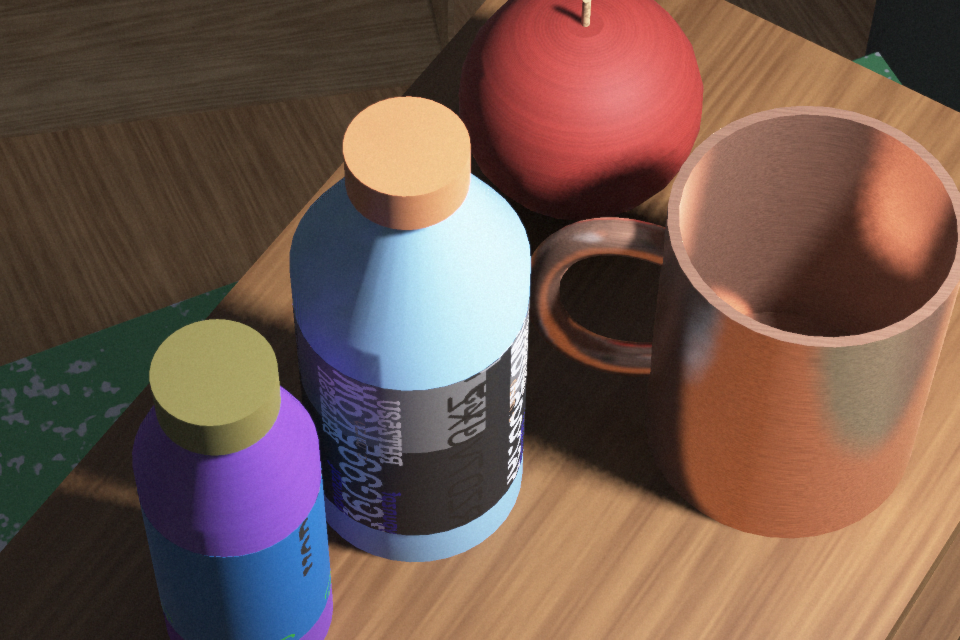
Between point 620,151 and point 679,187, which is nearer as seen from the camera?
point 679,187

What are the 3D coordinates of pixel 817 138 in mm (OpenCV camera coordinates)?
(90, -49, 657)

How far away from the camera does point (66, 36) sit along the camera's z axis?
2568mm

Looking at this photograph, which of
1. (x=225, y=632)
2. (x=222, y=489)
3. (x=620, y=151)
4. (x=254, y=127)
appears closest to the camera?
(x=222, y=489)

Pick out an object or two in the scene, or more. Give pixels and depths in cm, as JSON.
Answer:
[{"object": "bottle", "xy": [413, 337], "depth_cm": 59.4}]

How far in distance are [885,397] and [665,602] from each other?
88mm

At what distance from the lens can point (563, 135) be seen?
0.698 meters

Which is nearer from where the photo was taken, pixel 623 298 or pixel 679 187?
pixel 679 187

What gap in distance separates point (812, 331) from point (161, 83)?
1878 mm

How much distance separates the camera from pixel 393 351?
0.596 m

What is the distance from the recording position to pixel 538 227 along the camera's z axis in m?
0.746

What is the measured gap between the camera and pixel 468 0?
102.69 inches

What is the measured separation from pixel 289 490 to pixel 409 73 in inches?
77.60

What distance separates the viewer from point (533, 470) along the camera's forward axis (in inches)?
27.44

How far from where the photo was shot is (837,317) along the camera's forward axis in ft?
2.353

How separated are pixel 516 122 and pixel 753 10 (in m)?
1.940

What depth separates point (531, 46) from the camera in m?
0.703

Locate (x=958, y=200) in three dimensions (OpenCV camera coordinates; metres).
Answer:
(0.123, -0.031, 0.633)
